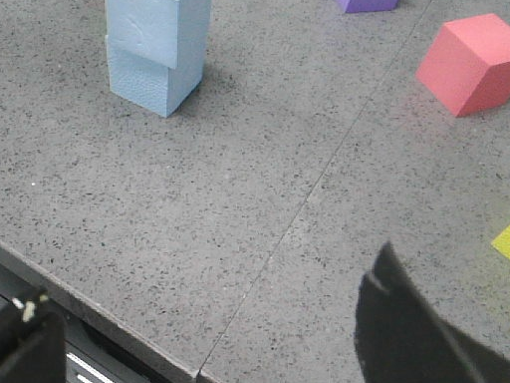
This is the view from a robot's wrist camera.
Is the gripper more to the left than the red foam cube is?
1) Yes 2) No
1
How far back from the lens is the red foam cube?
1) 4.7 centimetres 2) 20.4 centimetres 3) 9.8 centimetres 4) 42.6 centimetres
4
